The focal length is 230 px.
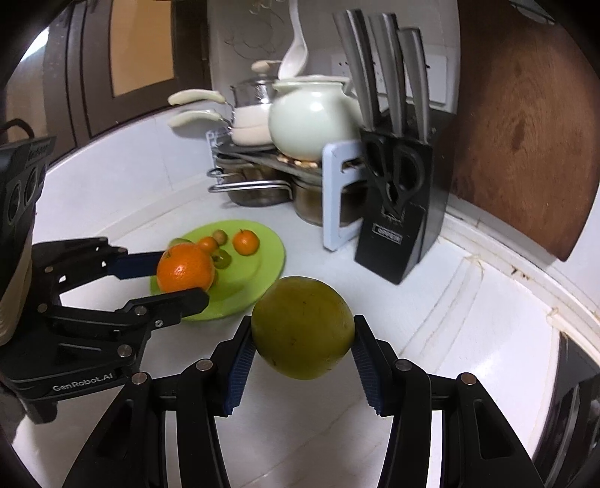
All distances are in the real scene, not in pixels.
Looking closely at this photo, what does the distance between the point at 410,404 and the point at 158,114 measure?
0.650 m

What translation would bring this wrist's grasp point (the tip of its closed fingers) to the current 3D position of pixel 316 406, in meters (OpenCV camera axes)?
(0.011, 0.107, 0.062)

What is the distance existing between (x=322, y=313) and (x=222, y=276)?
26.7 cm

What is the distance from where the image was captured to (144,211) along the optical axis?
1.520 feet

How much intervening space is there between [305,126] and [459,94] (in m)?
0.246

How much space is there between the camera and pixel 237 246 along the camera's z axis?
34.6 cm

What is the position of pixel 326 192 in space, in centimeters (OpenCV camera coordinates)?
(2.8, -8.4, 28.6)

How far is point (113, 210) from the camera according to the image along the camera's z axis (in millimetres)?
413

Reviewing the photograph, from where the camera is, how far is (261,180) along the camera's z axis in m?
0.432

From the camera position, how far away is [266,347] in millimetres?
91

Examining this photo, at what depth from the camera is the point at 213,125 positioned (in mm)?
489

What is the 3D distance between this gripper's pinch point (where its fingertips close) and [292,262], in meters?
0.225

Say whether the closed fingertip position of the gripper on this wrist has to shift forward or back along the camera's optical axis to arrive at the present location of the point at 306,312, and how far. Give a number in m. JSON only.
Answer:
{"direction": "back", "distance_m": 0.039}

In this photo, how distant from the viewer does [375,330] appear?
255mm

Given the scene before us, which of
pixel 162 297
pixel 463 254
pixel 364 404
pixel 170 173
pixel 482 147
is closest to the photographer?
pixel 162 297

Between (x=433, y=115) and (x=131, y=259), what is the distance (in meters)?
0.325

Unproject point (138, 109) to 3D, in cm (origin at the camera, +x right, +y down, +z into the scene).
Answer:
(-41.2, -37.0, 37.7)

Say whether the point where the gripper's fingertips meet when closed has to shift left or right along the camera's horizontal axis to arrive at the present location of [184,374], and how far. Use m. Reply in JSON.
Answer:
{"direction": "left", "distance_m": 0.043}

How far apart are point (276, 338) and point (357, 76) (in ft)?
0.744

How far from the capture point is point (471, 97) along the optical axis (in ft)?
0.678

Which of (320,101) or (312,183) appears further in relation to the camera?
(312,183)

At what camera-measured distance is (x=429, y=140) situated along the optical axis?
0.568 ft

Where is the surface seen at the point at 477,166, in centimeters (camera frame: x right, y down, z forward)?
(26.6, -14.1, 26.0)

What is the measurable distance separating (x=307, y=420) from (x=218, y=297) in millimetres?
194

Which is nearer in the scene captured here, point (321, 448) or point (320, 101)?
point (321, 448)

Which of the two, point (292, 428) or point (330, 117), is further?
point (330, 117)

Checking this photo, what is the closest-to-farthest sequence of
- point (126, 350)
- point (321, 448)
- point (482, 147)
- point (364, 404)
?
point (126, 350) < point (321, 448) < point (364, 404) < point (482, 147)
